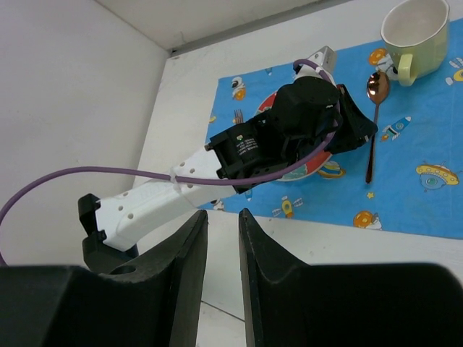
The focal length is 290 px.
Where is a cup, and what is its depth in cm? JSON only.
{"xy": [415, 25], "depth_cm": 42.7}
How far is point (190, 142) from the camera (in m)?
0.81
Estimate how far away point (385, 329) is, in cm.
2.9
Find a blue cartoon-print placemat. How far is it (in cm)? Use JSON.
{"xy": [414, 196], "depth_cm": 44.2}
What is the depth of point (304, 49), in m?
0.65
